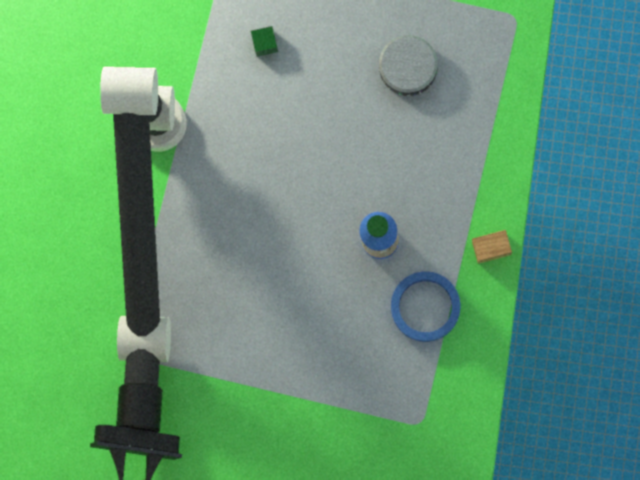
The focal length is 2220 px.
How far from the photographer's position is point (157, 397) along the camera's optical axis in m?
3.12

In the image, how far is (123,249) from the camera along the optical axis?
3.07m

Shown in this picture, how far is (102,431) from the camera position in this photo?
121.32 inches

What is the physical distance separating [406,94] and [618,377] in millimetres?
866

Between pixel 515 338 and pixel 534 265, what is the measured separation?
133 millimetres

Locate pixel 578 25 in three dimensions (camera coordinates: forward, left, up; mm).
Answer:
(3946, -459, 381)

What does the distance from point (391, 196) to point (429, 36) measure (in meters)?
0.24

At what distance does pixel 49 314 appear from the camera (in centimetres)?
323.1

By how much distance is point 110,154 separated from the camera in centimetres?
325.8

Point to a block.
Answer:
(491, 246)

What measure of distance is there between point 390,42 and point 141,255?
0.49m

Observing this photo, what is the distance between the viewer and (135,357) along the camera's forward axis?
3130 millimetres

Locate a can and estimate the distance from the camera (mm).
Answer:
[408, 65], 3217 mm

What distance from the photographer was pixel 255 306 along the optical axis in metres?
3.22

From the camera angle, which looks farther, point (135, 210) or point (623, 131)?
point (623, 131)

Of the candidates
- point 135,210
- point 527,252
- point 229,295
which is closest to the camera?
point 135,210

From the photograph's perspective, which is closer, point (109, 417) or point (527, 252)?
point (109, 417)

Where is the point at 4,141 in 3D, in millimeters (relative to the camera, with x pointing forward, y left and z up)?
(3269, 464, 145)

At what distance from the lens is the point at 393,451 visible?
10.425ft
